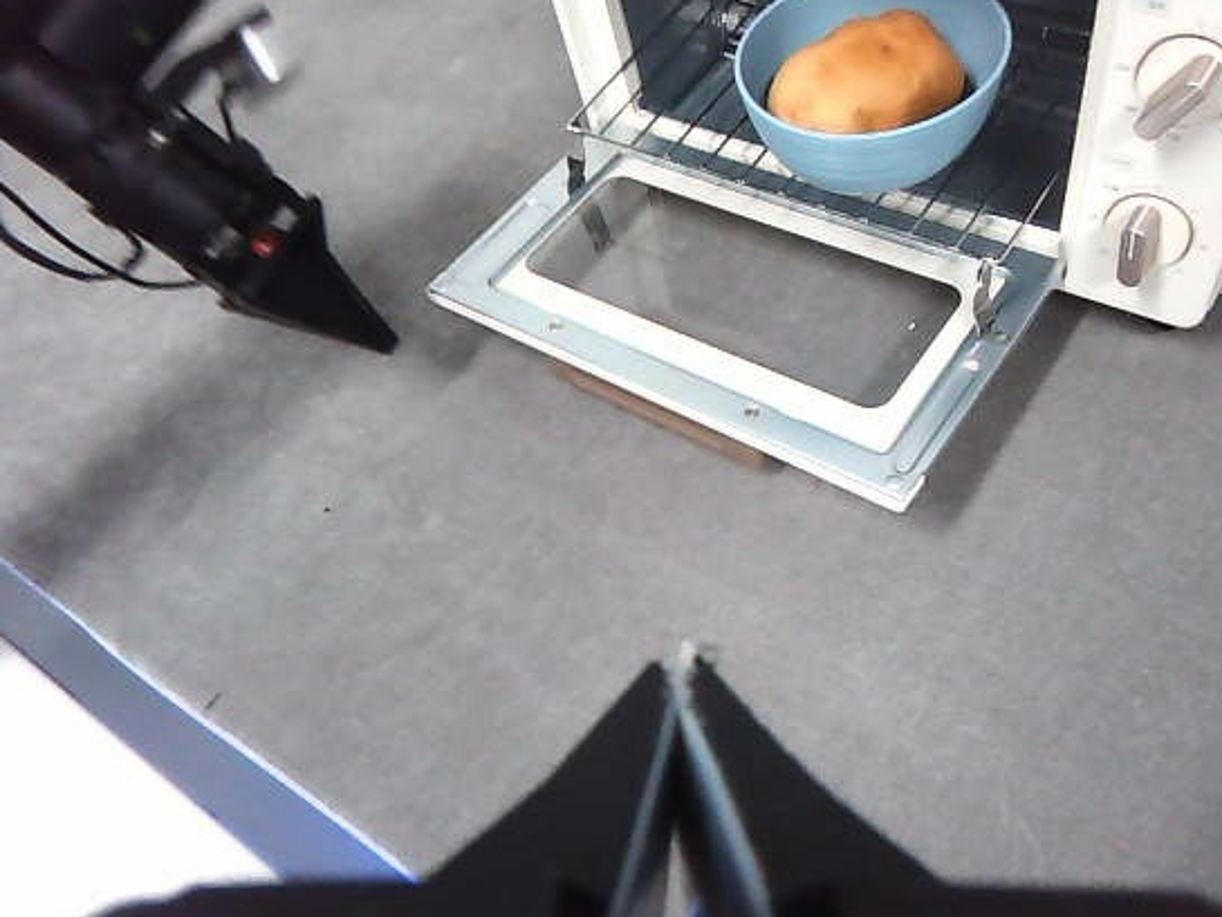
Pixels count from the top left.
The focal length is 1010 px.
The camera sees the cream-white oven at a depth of 54.7 cm.
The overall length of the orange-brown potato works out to 8.3 cm.
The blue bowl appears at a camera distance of 43.7 cm.
